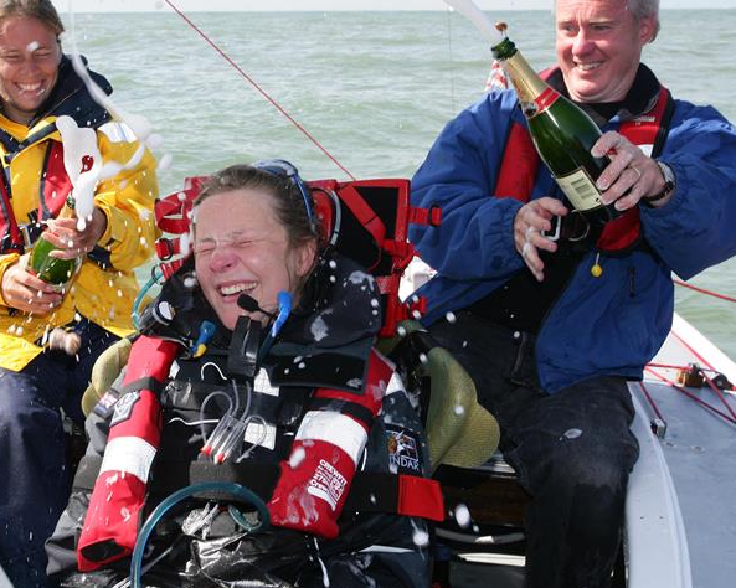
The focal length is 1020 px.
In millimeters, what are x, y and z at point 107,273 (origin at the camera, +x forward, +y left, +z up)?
(2822, 726, 57)

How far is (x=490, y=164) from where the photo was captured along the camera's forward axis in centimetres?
269

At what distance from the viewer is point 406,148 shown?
9540 mm

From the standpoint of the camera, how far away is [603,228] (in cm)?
253

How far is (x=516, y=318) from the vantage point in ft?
8.67

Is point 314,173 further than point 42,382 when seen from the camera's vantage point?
Yes

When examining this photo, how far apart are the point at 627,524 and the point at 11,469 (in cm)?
136

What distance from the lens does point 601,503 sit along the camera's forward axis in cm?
221

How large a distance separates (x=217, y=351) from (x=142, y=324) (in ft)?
0.54

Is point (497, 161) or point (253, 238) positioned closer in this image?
point (253, 238)

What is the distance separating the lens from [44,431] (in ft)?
7.78

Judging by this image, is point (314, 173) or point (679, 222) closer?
point (679, 222)

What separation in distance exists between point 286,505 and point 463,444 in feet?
1.83

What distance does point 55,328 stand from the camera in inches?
106

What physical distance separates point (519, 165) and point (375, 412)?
3.15 ft

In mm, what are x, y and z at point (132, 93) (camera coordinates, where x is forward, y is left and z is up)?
(9221, 2153, 1830)

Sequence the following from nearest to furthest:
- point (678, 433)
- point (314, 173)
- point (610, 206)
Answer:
point (610, 206), point (678, 433), point (314, 173)

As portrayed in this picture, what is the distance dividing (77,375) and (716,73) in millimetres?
16312

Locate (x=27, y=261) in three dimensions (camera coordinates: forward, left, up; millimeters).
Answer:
(2557, 861, 83)

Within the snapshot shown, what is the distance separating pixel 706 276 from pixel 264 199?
6.80 meters

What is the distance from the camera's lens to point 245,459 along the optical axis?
189cm

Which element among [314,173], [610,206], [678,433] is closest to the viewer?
[610,206]

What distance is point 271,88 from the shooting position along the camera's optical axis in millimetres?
12143
